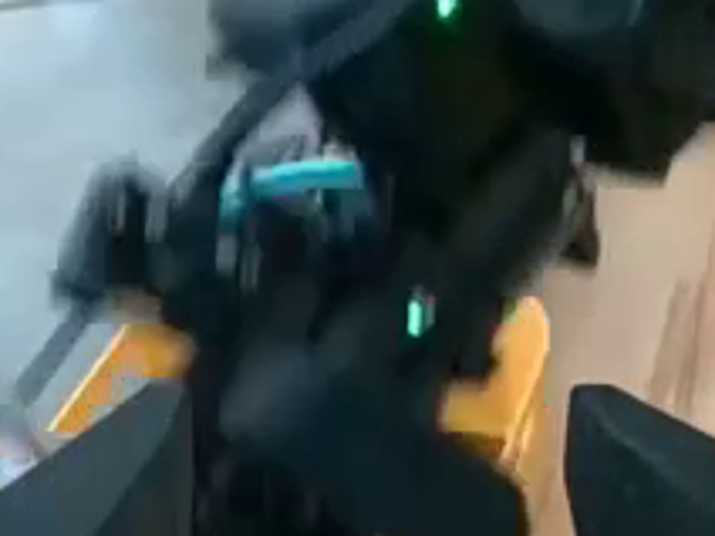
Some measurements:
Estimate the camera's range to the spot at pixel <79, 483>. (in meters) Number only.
0.080
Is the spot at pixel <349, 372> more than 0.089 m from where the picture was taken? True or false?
true
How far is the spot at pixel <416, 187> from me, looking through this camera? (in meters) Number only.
0.293
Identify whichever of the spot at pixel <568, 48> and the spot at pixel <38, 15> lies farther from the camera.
spot at pixel <38, 15>
